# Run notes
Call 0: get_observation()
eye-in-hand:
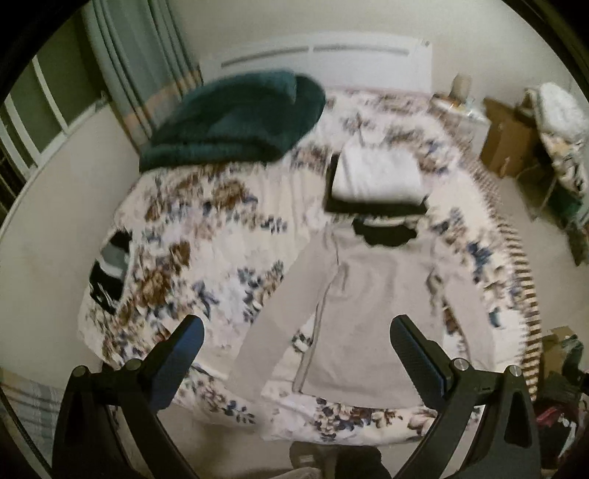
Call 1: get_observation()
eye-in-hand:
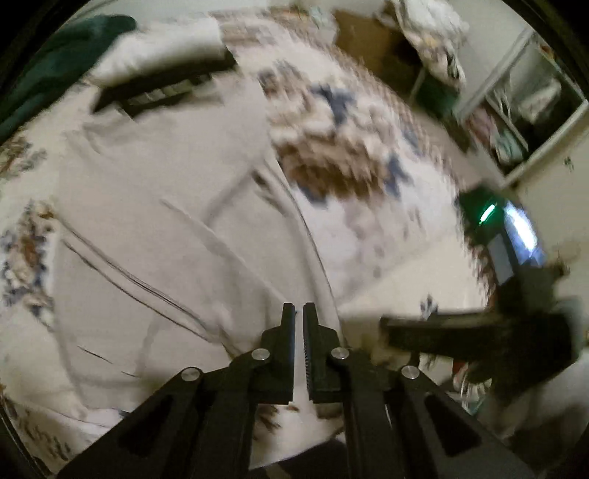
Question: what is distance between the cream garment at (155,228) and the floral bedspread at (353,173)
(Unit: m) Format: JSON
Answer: {"estimate_m": 0.229}

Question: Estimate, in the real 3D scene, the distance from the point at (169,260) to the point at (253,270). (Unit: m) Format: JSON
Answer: {"estimate_m": 0.076}

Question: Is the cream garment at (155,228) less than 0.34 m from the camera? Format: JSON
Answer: {"estimate": true}

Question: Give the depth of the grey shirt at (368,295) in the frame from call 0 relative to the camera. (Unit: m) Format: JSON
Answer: {"estimate_m": 0.485}

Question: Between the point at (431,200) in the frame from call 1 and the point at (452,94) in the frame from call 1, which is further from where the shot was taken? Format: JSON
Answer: {"estimate": "point at (452,94) in the frame from call 1"}

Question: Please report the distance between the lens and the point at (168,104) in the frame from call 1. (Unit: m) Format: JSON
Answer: {"estimate_m": 0.254}

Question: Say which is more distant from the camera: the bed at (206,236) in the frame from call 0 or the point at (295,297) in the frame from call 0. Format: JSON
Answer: {"estimate": "bed at (206,236) in the frame from call 0"}

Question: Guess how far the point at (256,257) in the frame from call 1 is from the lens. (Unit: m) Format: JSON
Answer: {"estimate_m": 0.195}

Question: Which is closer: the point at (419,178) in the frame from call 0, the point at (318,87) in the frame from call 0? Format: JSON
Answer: {"estimate": "point at (419,178) in the frame from call 0"}

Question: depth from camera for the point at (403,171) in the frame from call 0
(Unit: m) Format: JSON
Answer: {"estimate_m": 0.539}

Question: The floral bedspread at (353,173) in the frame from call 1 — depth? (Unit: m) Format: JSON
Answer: {"estimate_m": 0.259}

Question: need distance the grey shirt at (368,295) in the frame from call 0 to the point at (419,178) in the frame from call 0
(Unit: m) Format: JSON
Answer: {"estimate_m": 0.337}

